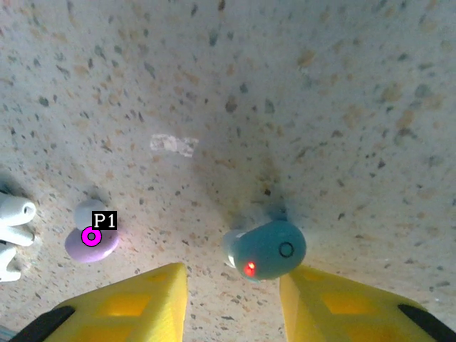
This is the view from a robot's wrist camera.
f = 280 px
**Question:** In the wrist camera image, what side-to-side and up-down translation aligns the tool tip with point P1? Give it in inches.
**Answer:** 2.0 left, 0.3 up

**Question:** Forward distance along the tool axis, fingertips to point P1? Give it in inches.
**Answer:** 0.5

